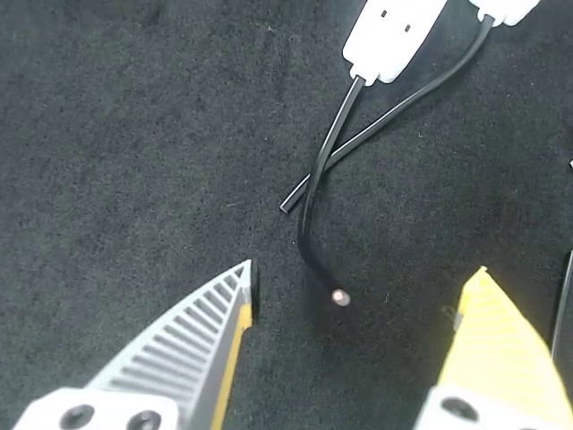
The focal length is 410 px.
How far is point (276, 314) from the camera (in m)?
0.17
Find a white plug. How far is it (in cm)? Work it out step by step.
Position in the image: (390, 30)
Edges: (359, 17), (417, 48)
Apparent size = sqrt((417 - 359)^2 + (48 - 17)^2) = 66 px
Real size: about 2.8 cm
Depth = focal length * real size / apparent size = 410 * 2.8 / 66 = 17.4 cm
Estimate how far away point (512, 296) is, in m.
0.18
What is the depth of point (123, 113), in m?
0.18
